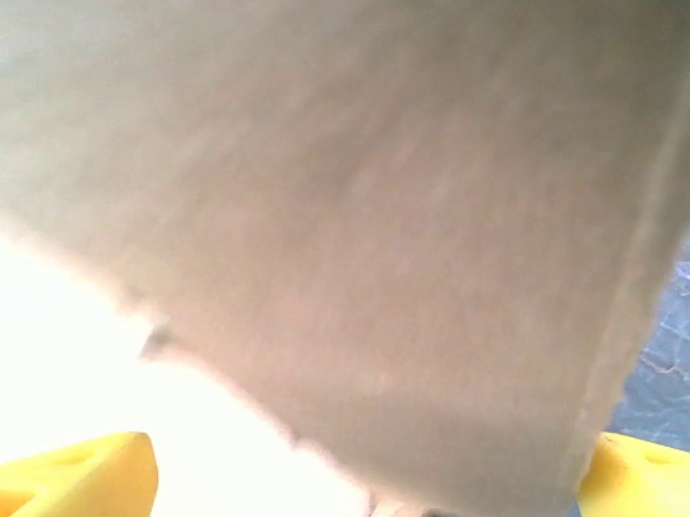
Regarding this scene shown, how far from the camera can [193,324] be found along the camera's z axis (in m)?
0.19

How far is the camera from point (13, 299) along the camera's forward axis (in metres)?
0.29

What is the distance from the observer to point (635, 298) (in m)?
0.14

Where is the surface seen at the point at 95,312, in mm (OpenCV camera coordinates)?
(-126, 27, 255)

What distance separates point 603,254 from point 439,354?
2.14 inches

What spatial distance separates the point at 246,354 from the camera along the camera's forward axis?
173 millimetres

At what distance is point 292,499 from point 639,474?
126mm

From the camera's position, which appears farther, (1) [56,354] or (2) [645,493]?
(1) [56,354]

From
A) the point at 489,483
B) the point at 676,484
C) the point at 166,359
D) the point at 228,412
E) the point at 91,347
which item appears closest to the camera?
the point at 676,484

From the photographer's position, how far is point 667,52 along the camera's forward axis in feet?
0.49

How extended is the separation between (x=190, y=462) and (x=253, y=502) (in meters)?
0.03

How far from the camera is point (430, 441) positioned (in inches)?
5.35

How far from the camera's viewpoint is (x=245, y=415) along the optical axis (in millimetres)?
192

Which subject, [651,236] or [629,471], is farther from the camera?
[651,236]

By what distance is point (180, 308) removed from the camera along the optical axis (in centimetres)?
19.1

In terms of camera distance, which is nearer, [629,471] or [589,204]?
[629,471]

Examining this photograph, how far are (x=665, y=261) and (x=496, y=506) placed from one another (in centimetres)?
8.7

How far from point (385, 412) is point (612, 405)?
65mm

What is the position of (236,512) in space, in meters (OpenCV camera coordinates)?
(-0.039, 0.090, 0.176)

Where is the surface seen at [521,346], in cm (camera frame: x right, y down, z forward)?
(4.8, 2.4, 13.3)

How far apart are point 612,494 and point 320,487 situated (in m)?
0.11

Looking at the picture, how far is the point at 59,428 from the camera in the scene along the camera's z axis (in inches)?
9.15

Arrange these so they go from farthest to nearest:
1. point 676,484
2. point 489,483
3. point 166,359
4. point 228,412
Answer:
point 166,359 > point 228,412 > point 489,483 > point 676,484
